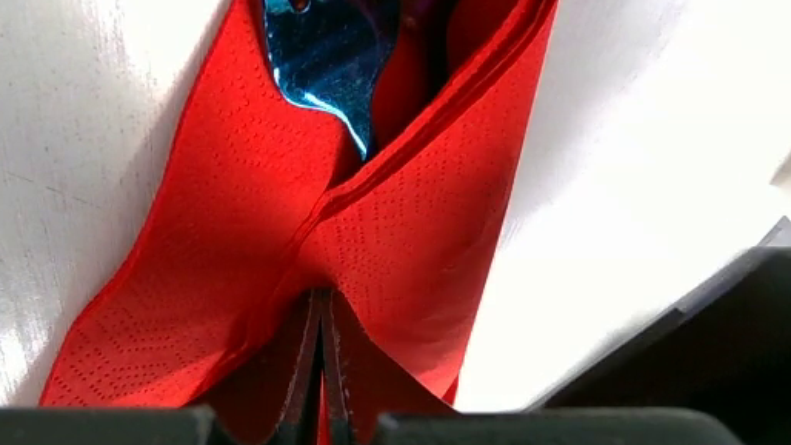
Which way do you shift the gripper sideways to widen the gap between it and the napkin at (416, 224)?
left

The blue iridescent fork at (320, 20) doesn't move. Which direction in the frame, up or down, does the napkin at (416, 224) have to travel to reach it?
up

Relative to where the napkin at (416, 224) is, is the blue iridescent fork at (320, 20) farther from the lens or closer to it?
closer

